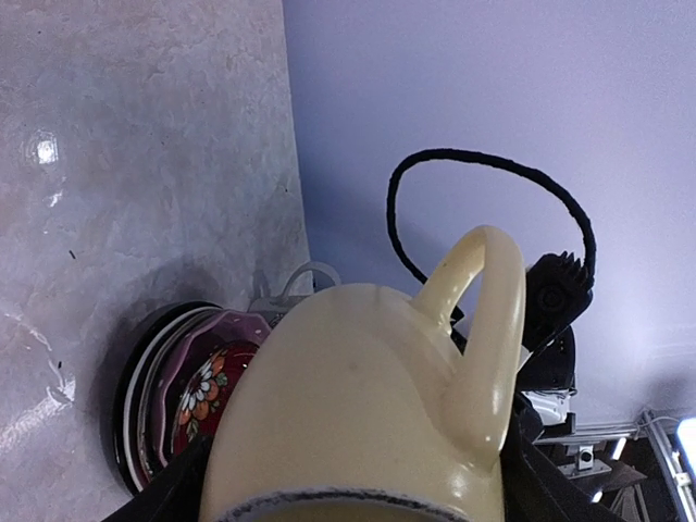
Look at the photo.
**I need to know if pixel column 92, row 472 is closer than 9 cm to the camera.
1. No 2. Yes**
1. No

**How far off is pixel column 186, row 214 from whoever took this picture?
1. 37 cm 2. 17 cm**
1. 37 cm

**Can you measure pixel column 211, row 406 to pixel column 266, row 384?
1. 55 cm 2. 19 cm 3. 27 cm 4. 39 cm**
3. 27 cm

